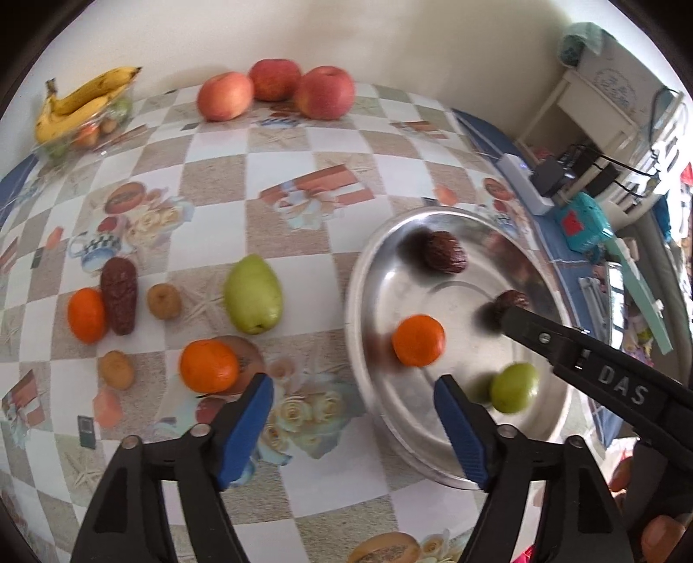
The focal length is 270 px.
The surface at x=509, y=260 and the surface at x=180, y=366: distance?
That's roughly 11.8 inches.
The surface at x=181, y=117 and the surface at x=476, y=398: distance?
That's roughly 18.8 inches.
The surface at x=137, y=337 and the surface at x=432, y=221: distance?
That's roughly 10.0 inches.
